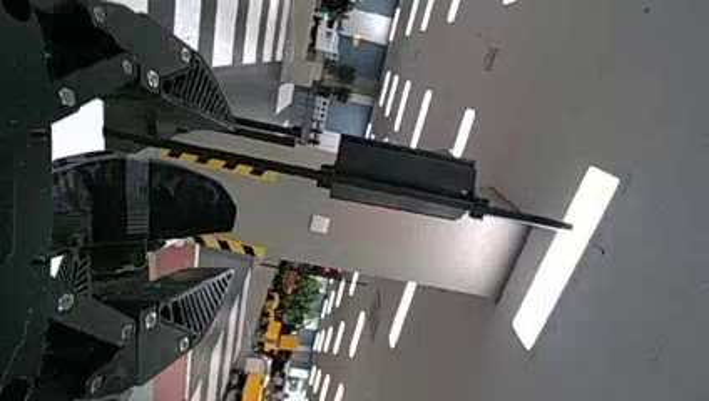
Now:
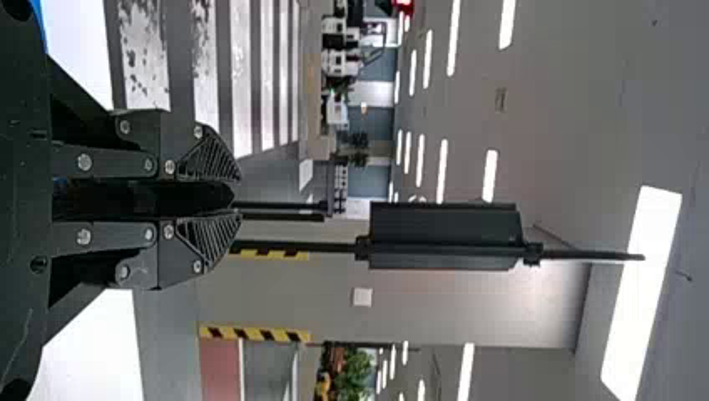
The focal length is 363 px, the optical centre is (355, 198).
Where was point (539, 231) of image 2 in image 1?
[494, 192]
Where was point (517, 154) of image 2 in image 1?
[493, 117]
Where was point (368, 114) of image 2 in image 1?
[360, 47]
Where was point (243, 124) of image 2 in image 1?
[225, 32]
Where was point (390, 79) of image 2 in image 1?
[389, 13]
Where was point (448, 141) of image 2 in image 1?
[433, 92]
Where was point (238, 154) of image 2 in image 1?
[217, 63]
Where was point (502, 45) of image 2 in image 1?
[506, 2]
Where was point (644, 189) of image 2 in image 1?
[591, 169]
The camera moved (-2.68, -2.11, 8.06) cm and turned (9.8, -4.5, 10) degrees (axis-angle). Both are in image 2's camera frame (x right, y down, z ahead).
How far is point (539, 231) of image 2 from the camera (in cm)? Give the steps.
Match in image 1: (494, 192)
Lens distortion: small
Corrected for the turn = (494, 192) rotated by (-9.8, 4.5, -10) degrees = (531, 227)
Parallax in x = 531 - 539 = -8 px, too small to triangulate
Depth ≈ 290.9 cm
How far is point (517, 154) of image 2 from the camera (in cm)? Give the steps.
Match in image 1: (493, 117)
Lens distortion: small
Corrected for the turn = (493, 117) rotated by (-9.8, 4.5, -10) degrees = (511, 153)
Parallax in x = 511 - 517 = -6 px, too small to triangulate
Depth ≈ 345.5 cm
